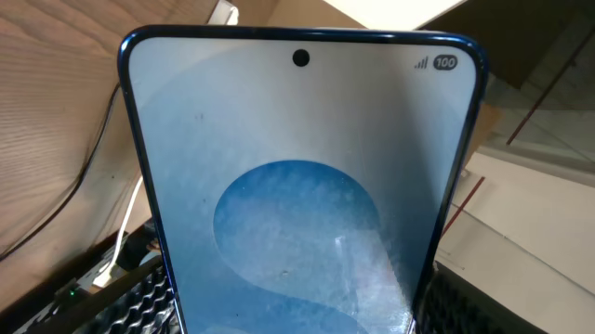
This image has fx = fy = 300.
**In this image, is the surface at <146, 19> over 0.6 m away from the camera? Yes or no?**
No

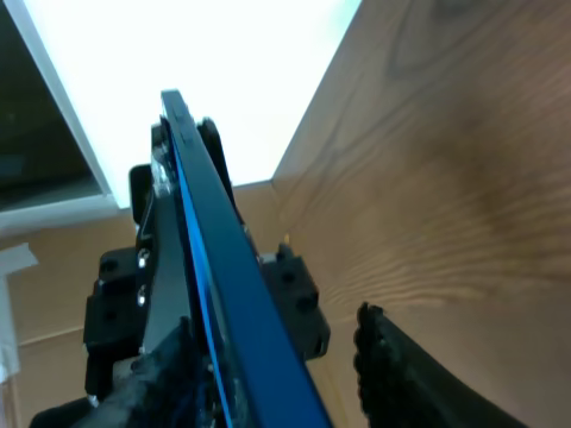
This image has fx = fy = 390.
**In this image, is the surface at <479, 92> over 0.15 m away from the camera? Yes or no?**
Yes

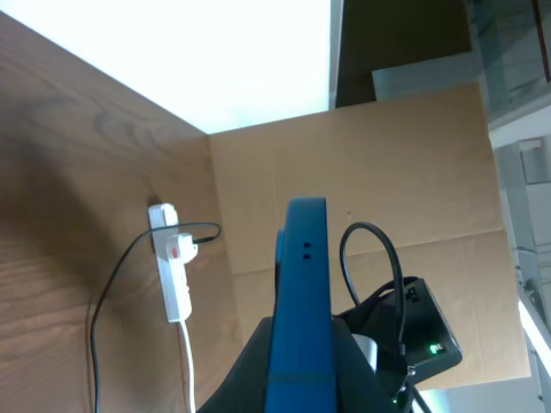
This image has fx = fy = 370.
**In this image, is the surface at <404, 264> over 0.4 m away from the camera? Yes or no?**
Yes

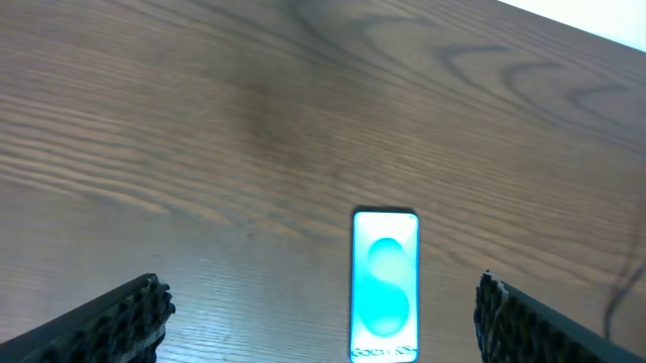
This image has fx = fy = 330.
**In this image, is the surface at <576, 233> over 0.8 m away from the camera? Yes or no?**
No

